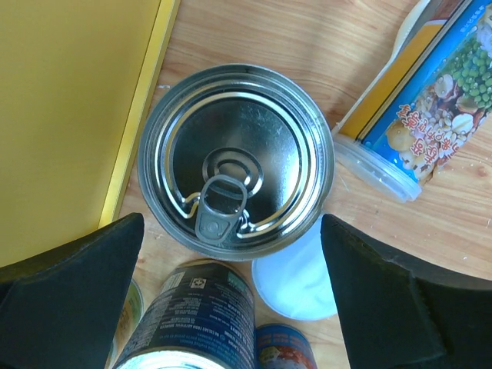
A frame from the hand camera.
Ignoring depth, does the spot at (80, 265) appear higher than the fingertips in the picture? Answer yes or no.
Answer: No.
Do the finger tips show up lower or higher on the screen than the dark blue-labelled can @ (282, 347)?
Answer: Higher.
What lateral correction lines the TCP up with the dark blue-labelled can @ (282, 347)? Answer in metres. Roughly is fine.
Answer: 0.04 m to the right.
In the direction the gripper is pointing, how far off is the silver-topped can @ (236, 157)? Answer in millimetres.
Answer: Approximately 10 mm.
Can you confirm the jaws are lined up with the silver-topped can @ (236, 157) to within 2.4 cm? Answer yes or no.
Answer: No
